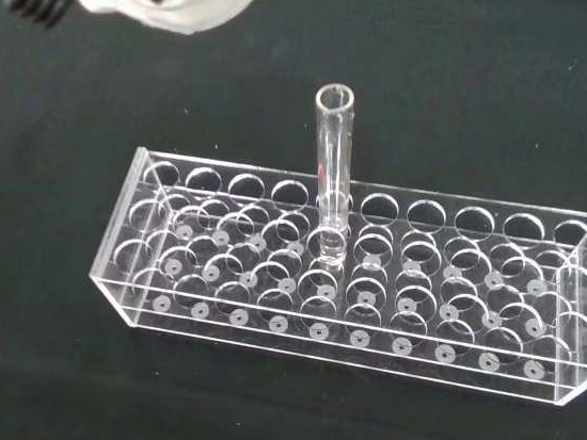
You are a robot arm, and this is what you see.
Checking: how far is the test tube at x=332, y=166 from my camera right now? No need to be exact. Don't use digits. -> thirty centimetres
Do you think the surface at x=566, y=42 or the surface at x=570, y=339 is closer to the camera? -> the surface at x=570, y=339
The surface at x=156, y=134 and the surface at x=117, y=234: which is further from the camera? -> the surface at x=156, y=134
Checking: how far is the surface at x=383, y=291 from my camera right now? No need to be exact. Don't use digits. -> thirty-nine centimetres
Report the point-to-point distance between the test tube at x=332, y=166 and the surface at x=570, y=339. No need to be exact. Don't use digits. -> sixteen centimetres
